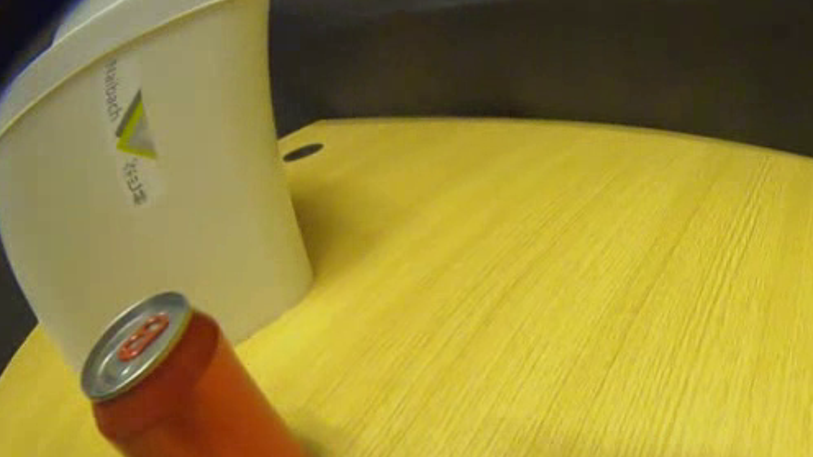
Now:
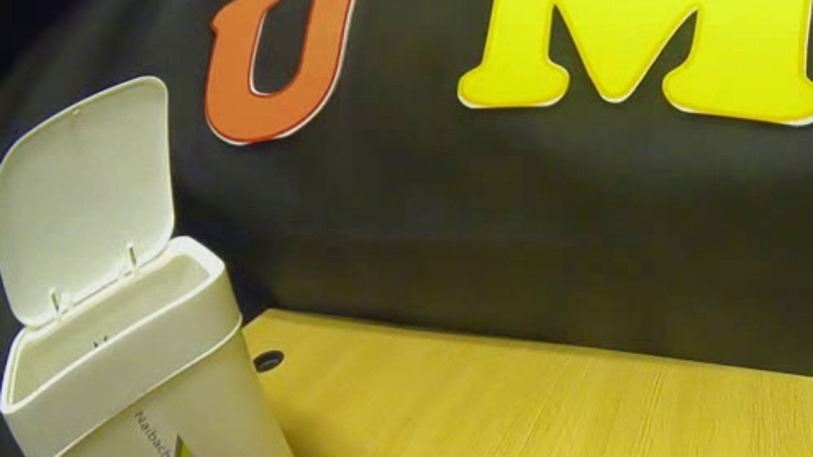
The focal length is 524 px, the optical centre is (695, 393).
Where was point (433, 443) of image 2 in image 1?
[472, 199]
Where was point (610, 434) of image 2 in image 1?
[703, 202]
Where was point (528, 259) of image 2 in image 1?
[626, 22]
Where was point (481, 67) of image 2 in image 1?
out of view
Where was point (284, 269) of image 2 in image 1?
[347, 72]
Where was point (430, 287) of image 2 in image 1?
[504, 61]
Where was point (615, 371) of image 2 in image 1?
[714, 155]
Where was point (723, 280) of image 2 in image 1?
out of view
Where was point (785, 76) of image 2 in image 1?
out of view
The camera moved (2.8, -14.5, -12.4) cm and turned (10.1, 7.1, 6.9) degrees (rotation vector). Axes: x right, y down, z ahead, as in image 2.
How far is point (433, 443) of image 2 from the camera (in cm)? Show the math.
Match in image 1: (472, 199)
Lens distortion: too large to triangulate
Estimated depth ~ 49.0 cm
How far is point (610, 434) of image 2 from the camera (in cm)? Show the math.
Match in image 1: (703, 202)
Lens distortion: too large to triangulate
Estimated depth ~ 53.4 cm
